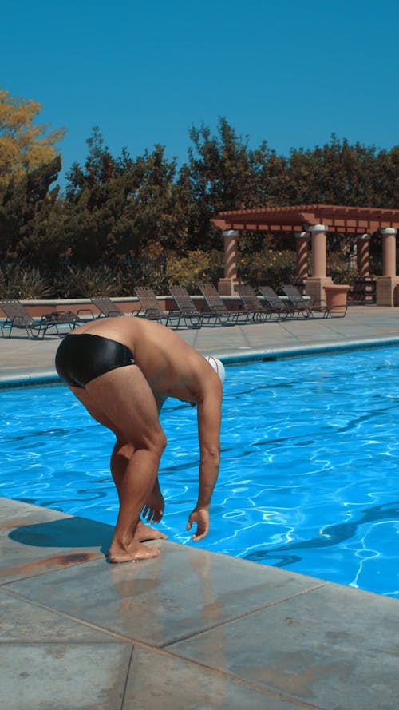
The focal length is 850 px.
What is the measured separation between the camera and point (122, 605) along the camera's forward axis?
323cm

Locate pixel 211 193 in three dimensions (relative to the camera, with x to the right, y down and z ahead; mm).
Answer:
(503, -7011, 36938)

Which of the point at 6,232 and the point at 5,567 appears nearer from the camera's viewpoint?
the point at 5,567

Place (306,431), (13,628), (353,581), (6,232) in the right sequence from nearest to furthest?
(13,628)
(353,581)
(306,431)
(6,232)

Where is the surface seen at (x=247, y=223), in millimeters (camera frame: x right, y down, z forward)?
(1659, -4525, 29188)

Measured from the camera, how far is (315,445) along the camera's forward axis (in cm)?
828

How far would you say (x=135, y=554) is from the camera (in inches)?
148

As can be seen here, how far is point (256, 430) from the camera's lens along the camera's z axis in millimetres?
9031

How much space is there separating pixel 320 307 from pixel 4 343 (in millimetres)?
9575

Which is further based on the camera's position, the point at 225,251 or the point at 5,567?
the point at 225,251

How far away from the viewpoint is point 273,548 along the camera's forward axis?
548cm

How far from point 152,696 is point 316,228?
2444cm

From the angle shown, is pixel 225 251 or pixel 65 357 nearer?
pixel 65 357

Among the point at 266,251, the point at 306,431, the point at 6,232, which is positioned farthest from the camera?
the point at 266,251

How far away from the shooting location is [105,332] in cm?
354

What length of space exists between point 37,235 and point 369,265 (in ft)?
45.7

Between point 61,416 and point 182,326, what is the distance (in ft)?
34.6

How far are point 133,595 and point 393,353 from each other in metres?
12.5

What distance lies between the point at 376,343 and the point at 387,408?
228 inches

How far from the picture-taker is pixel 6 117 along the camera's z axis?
161ft

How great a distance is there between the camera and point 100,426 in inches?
367

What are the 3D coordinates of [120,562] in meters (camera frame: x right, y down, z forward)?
(-0.35, 0.91, 3.72)

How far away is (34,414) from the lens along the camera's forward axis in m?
9.90
